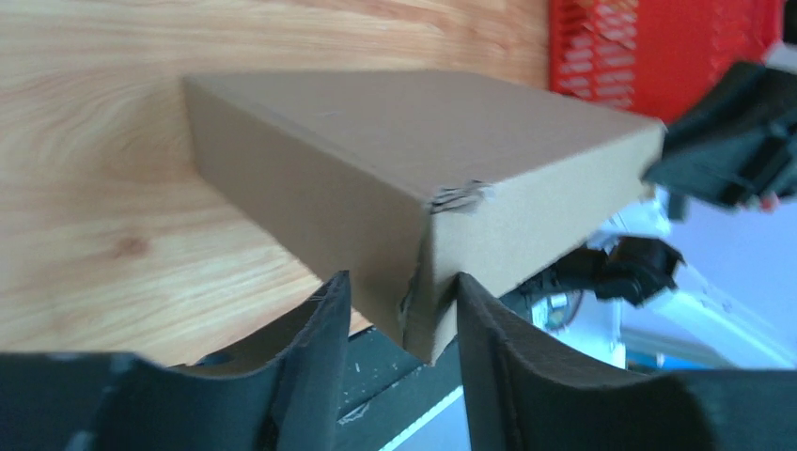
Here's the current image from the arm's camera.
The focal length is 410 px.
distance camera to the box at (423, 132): 19 cm.
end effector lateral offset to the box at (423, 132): Right 1 cm.
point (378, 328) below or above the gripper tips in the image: Below.
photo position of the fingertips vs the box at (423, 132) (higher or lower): Lower.
